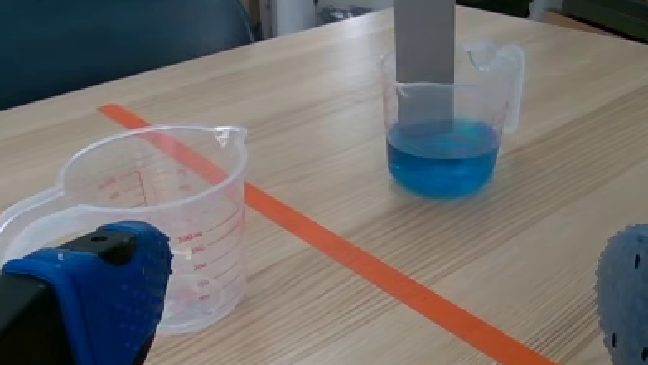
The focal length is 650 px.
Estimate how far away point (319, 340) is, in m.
0.34
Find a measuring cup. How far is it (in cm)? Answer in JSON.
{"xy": [168, 176], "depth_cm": 36.1}
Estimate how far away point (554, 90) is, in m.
0.64
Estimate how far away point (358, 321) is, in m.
0.35
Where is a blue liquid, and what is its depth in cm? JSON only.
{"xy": [446, 158], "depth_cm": 43.6}
